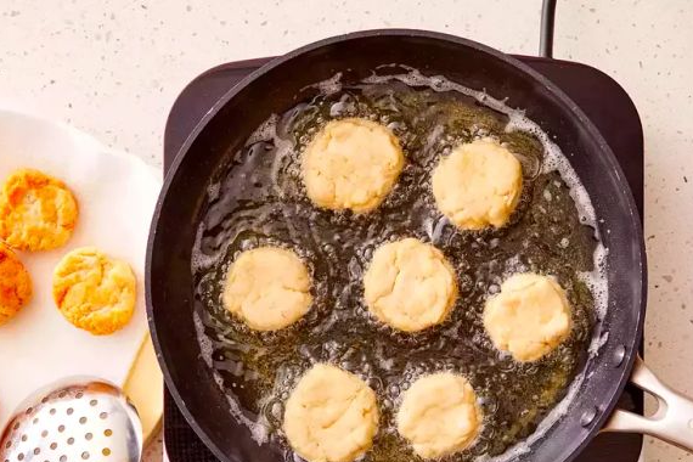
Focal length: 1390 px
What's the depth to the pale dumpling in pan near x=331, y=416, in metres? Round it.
0.88 m.
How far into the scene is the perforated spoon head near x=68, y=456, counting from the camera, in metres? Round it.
0.90 m.
